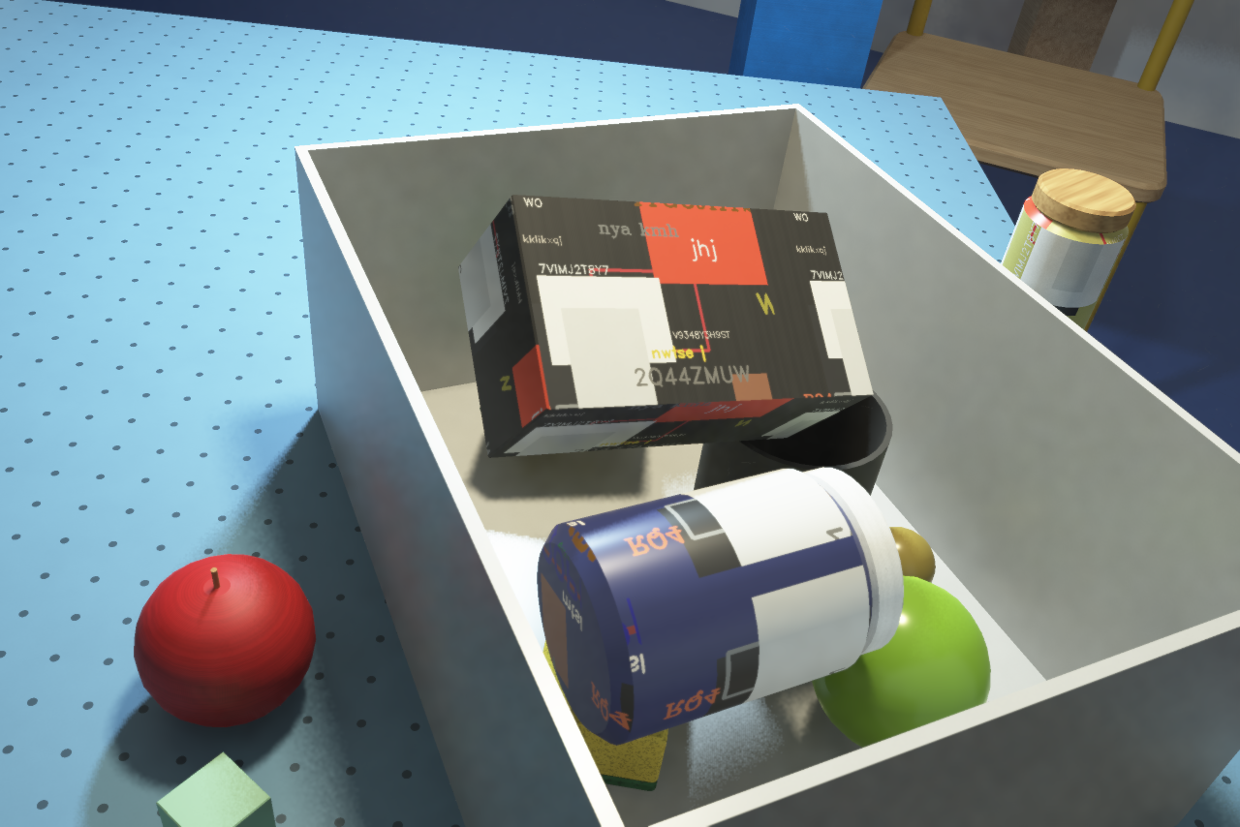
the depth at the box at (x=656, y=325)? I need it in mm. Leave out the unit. 420
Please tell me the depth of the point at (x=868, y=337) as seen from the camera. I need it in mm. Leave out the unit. 619
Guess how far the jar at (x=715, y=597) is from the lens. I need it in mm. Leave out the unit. 371
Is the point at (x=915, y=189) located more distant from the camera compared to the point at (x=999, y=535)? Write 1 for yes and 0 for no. 1
